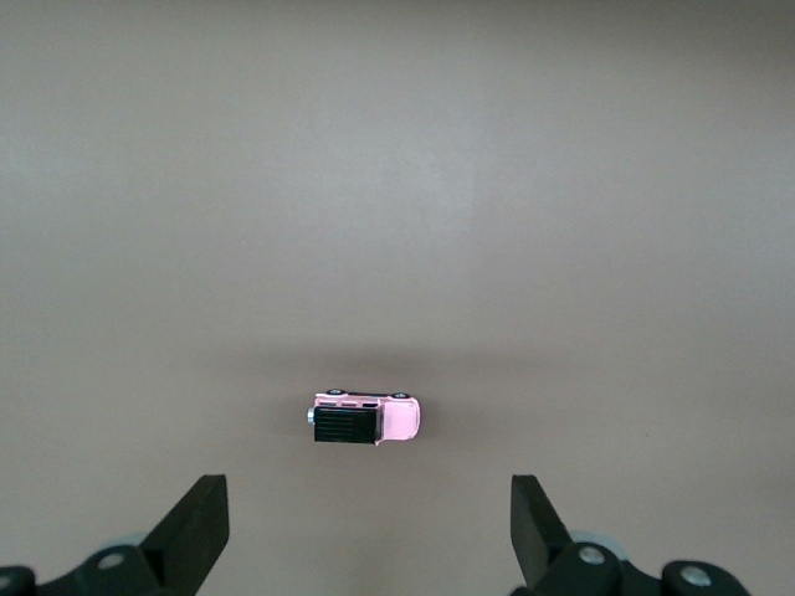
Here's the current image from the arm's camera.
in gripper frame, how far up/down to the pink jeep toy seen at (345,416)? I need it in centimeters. Move 10 centimeters down.
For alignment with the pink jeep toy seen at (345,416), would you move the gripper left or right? Looks like left.
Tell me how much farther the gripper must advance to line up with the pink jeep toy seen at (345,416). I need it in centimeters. Around 38 centimeters forward.
